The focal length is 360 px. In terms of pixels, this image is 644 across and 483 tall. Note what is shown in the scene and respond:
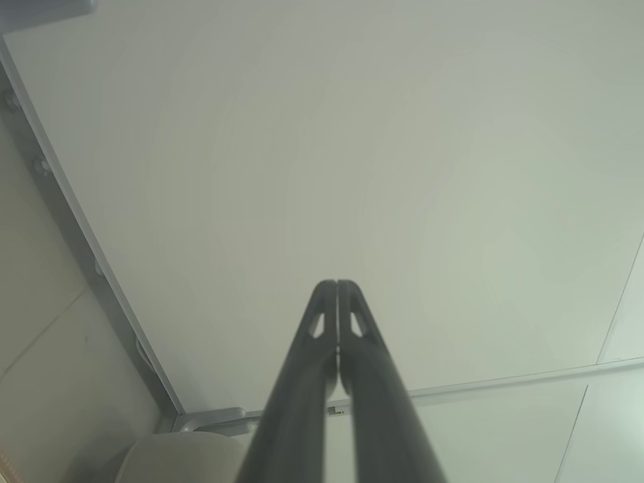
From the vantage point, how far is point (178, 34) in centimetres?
57.4

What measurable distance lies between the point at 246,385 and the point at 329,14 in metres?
0.856

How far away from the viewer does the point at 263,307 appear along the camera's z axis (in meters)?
0.818

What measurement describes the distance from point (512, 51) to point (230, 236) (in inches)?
23.97

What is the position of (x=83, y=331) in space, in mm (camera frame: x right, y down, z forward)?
(-507, 192, 757)

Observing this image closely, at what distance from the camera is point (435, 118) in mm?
633

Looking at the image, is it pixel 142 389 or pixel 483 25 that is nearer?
pixel 483 25

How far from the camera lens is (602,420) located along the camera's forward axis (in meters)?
0.986

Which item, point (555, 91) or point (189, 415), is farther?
point (189, 415)

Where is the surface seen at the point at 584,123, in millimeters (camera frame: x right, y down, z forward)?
(485, -220, 628)

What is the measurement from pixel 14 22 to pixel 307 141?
0.478 meters

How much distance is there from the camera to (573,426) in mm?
1012

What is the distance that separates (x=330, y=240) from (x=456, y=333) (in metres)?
0.408

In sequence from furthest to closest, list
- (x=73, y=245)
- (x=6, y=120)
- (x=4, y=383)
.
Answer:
1. (x=73, y=245)
2. (x=6, y=120)
3. (x=4, y=383)

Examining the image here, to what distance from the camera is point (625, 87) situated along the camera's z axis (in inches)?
23.57

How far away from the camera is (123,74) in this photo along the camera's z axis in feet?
1.962

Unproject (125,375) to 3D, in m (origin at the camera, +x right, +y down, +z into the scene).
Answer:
(-0.489, 0.333, 0.876)

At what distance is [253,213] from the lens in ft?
2.336

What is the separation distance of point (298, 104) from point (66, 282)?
58.9 cm

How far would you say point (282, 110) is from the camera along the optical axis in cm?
62.7

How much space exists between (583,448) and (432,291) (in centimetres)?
87.5

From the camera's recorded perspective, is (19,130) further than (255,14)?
Yes

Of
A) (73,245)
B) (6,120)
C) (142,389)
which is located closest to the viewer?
(6,120)
